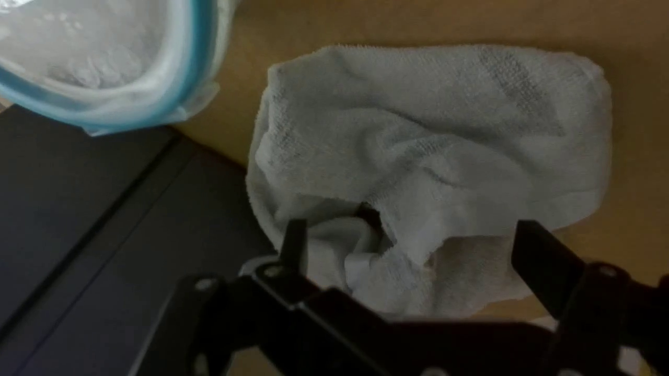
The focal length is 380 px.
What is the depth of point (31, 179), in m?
0.217
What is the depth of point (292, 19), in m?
0.190
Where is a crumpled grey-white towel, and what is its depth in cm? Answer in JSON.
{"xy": [428, 136], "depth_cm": 18.0}
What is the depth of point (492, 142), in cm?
18.1
